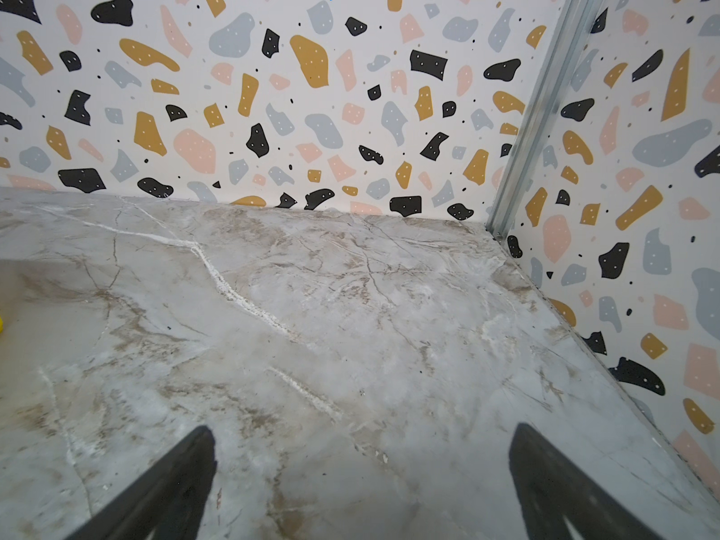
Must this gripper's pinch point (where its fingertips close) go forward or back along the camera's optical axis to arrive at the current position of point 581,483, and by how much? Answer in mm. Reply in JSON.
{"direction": "back", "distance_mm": 27}

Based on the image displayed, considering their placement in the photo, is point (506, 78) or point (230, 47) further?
point (506, 78)

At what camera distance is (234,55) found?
1.288 ft

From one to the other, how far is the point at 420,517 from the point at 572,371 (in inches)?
7.53

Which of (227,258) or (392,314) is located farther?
(227,258)

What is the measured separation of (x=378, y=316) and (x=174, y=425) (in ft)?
0.593

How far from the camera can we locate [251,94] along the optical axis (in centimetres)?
41.6

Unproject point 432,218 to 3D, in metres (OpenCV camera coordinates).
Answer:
(0.119, -0.078, 0.494)

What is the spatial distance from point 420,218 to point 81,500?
45.1 cm

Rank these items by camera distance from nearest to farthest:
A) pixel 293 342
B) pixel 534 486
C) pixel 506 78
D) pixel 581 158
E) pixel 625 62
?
1. pixel 534 486
2. pixel 293 342
3. pixel 625 62
4. pixel 581 158
5. pixel 506 78

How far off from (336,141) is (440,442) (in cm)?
39.5

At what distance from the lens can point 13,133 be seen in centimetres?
41.4

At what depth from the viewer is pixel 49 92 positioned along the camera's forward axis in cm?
39.4

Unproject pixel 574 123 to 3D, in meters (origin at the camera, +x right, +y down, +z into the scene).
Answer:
(0.293, -0.187, 0.407)

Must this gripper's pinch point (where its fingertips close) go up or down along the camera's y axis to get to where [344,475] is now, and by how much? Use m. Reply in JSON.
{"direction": "down", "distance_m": 0.069}

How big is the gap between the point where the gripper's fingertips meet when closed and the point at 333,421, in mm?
130

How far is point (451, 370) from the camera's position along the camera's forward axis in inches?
10.25

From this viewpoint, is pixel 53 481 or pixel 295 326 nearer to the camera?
pixel 53 481

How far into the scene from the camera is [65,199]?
1.348 feet

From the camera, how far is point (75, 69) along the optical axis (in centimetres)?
38.5

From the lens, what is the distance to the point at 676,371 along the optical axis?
11.17 inches

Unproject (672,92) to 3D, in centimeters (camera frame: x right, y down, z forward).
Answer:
(31.2, -16.6, 29.6)

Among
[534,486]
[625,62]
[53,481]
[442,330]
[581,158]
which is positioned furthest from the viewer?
[581,158]

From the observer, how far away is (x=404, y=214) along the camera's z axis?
528 millimetres

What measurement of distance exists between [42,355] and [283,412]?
0.187 meters

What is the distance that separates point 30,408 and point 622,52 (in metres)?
0.628

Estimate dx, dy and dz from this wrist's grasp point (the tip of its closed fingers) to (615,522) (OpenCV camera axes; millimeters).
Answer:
(50, -3, -36)
